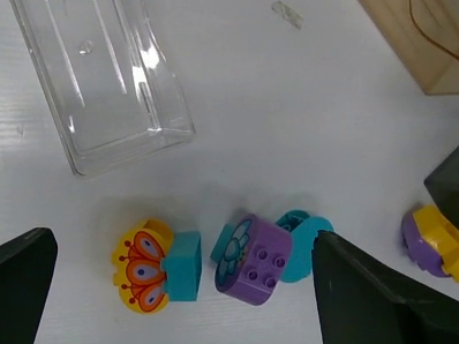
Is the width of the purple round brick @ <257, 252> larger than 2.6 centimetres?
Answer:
yes
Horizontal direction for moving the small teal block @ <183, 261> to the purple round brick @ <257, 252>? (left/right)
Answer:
right
